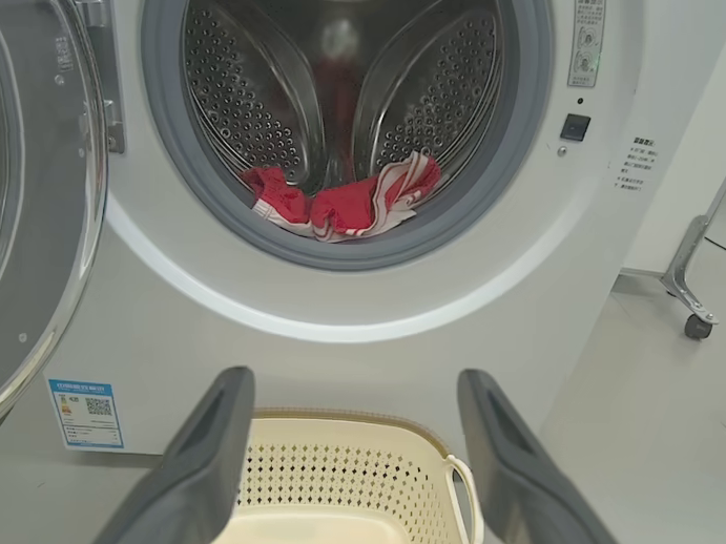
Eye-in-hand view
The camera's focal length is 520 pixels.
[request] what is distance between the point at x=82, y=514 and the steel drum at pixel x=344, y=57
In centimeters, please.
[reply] 59.4cm
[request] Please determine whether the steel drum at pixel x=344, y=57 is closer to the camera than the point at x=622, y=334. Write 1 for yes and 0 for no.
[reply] 1
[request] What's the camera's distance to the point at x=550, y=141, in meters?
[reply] 0.420m
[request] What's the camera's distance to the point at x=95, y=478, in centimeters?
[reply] 55.8cm
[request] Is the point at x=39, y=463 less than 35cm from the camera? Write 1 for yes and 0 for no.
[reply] 0
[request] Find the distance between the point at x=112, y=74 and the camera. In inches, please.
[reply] 15.0in
